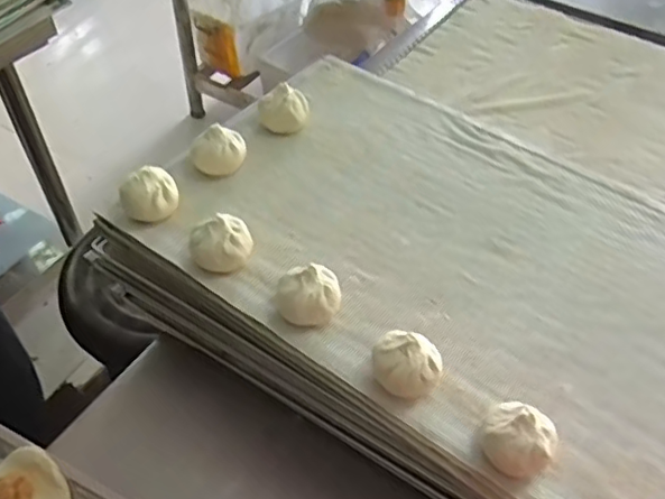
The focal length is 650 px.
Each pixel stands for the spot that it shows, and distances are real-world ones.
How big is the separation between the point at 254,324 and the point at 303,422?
0.146m

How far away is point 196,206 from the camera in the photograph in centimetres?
67.7

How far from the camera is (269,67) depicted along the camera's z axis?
1.989 metres

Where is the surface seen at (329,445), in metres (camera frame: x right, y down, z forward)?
(-0.003, 0.198, 0.649)

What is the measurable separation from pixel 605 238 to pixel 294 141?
0.351 meters

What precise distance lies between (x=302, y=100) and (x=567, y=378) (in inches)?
16.60

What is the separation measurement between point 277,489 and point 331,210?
28.2 centimetres

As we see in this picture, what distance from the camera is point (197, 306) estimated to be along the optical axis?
622 millimetres

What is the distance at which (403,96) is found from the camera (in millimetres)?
821

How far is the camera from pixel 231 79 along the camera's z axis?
2136mm

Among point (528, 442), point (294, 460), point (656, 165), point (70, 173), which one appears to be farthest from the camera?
point (70, 173)

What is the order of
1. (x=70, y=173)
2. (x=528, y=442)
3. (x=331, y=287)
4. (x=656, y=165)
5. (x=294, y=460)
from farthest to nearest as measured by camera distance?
1. (x=70, y=173)
2. (x=656, y=165)
3. (x=294, y=460)
4. (x=331, y=287)
5. (x=528, y=442)

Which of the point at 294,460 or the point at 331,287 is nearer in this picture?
the point at 331,287

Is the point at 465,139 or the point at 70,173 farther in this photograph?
the point at 70,173

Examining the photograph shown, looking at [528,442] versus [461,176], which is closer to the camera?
[528,442]

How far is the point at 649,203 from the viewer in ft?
2.308

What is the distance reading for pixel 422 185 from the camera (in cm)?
70.4

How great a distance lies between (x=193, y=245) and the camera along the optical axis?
1.992 ft

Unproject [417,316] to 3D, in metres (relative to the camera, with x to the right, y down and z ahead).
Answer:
(0.077, 0.061, 0.579)

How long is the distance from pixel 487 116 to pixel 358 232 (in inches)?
15.01

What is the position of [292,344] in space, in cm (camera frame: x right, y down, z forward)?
(-3.5, 8.2, 55.9)

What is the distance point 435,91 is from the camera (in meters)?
0.976

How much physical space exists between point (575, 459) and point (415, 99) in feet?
1.598
